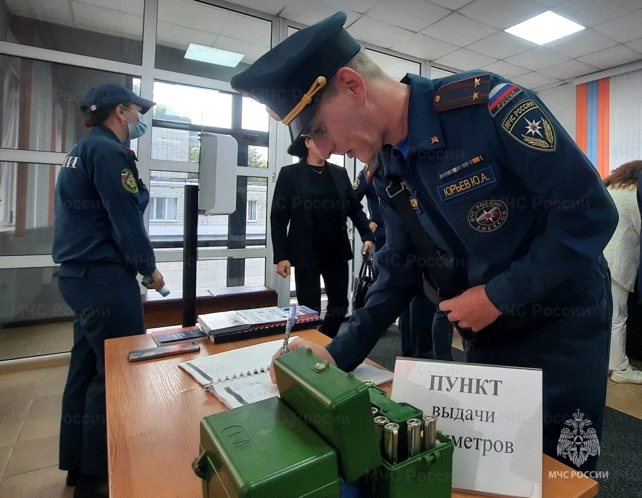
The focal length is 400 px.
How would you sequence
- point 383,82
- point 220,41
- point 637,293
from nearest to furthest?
point 383,82 → point 637,293 → point 220,41

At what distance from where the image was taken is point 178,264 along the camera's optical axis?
12.7 ft

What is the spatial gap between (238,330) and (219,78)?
10.7 ft

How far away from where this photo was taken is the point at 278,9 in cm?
351

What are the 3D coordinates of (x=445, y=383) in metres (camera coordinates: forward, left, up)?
(0.65, -0.20, -0.22)

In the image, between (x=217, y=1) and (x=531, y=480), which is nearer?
(x=531, y=480)

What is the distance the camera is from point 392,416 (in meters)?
0.53

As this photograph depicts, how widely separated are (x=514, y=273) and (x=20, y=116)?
3.72 meters

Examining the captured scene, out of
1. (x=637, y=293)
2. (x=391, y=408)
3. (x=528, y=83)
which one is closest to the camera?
(x=391, y=408)

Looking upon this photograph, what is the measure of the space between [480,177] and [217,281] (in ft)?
12.9

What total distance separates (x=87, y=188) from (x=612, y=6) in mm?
4295

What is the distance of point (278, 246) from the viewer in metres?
2.55

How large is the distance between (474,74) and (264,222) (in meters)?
3.24

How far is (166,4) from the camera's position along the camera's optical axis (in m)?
3.27

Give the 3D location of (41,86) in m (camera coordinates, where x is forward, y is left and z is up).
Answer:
(3.20, 2.25, 1.31)

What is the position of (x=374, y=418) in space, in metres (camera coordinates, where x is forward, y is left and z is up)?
(0.49, -0.07, -0.21)

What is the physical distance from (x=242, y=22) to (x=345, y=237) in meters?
2.37

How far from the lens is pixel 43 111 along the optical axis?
3.22 m

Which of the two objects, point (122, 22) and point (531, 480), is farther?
point (122, 22)

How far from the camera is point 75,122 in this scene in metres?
3.38

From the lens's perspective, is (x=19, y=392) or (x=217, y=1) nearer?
(x=19, y=392)

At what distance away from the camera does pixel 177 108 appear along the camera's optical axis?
3447 millimetres

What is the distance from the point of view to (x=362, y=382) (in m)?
0.48
